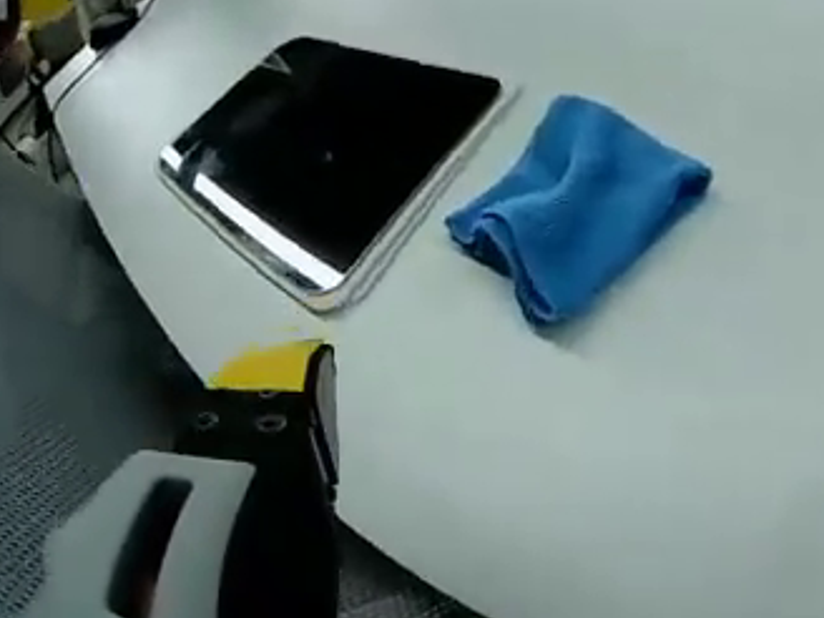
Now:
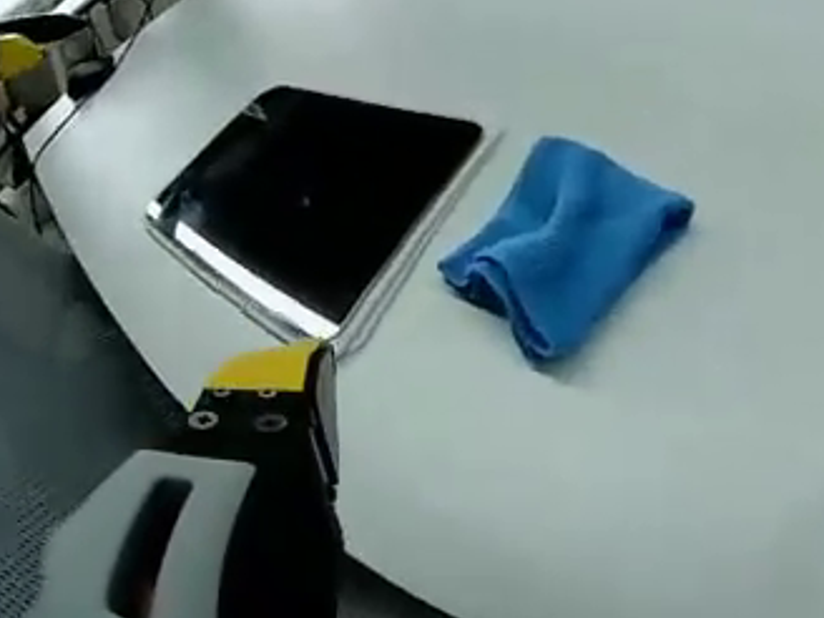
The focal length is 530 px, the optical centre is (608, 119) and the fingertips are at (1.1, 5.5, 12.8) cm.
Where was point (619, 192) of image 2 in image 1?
[635, 156]
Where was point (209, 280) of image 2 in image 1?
[220, 230]
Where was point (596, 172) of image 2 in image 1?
[612, 133]
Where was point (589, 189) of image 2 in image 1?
[604, 151]
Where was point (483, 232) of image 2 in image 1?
[496, 187]
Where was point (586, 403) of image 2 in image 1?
[587, 374]
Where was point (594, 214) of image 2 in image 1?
[608, 176]
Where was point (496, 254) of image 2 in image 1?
[503, 212]
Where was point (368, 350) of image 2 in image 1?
[370, 300]
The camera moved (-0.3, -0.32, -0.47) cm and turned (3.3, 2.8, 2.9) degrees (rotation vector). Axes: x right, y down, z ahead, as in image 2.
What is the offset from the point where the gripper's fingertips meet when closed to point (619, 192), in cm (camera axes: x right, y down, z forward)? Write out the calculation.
Same point in image 1: (635, 156)
Lens distortion: small
Corrected for the turn = (635, 156) rotated by (-3.3, -2.8, -2.9) degrees = (612, 186)
Parallax in x = 612 - 619 = -7 px, too small to triangulate
Estimated depth ≈ 23.4 cm
Right of the camera = (x - centre x) * depth / focal length = (619 - 608) * 23.4 / 530 = 0.5 cm
Down from the camera = (y - centre y) * depth / focal length = (192 - 119) * 23.4 / 530 = 3.2 cm
From the fingertips = (right, down, depth) - fingertips = (0.5, 3.2, 23.4) - (1.1, 5.5, 12.8) = (-0.6, -2.3, 10.6) cm
Between the fingers? no
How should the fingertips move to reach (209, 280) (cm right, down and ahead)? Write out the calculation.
Same point in image 1: (220, 230)
Lens distortion: too large to triangulate
Estimated depth ≈ 21.7 cm
Right of the camera ≈ -21.6 cm
Down from the camera ≈ 8.7 cm
From the fingertips = (right, down, depth) - fingertips = (-21.6, 8.7, 21.7) - (1.1, 5.5, 12.8) = (-22.7, 3.2, 8.9) cm
Between the fingers? no
